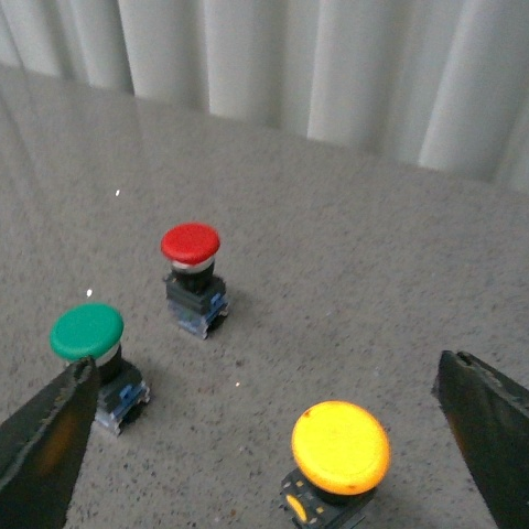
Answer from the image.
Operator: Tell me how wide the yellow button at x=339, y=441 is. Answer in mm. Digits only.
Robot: 39
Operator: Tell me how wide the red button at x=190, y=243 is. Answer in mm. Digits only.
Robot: 37
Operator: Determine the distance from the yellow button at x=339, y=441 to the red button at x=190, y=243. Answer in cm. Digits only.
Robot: 15.0
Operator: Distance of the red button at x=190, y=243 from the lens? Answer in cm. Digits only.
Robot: 28.0
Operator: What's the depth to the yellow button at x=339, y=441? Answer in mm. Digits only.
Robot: 178
